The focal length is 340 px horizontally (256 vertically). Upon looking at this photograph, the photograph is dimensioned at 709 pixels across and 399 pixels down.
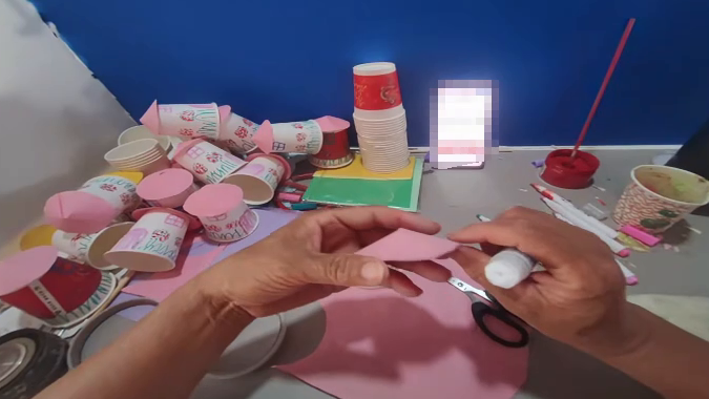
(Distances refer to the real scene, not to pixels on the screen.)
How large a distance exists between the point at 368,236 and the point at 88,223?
0.314 m

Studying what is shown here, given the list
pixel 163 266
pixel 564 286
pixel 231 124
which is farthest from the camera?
pixel 231 124

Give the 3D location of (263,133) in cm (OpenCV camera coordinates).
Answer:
(-12.6, -12.1, 45.3)

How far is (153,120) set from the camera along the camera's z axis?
1.318ft

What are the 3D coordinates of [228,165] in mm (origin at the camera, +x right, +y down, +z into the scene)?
(-164, -59, 435)

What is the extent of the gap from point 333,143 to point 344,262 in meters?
0.331

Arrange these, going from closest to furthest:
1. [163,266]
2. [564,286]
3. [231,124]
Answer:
1. [564,286]
2. [163,266]
3. [231,124]

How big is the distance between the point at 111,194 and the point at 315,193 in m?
0.239

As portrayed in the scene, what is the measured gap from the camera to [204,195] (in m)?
0.403

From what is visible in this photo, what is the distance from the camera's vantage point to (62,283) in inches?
13.49

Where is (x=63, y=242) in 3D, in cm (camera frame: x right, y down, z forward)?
(-33.1, 6.4, 40.0)

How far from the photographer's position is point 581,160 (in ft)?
1.476

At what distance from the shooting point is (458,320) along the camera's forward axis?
13.24 inches

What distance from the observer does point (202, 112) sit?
423 millimetres

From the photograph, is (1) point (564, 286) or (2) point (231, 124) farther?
(2) point (231, 124)

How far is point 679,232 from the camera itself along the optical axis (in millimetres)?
385

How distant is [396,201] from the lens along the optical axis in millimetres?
508

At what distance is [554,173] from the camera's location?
44.9 centimetres

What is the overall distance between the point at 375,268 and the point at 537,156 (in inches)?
17.37

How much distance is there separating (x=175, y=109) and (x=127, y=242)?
0.708 feet

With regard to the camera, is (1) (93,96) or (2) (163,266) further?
(1) (93,96)

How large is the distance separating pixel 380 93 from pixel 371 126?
0.219 feet
